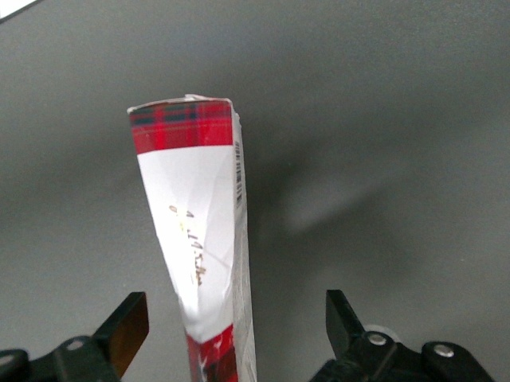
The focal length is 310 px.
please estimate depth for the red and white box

10.8 cm

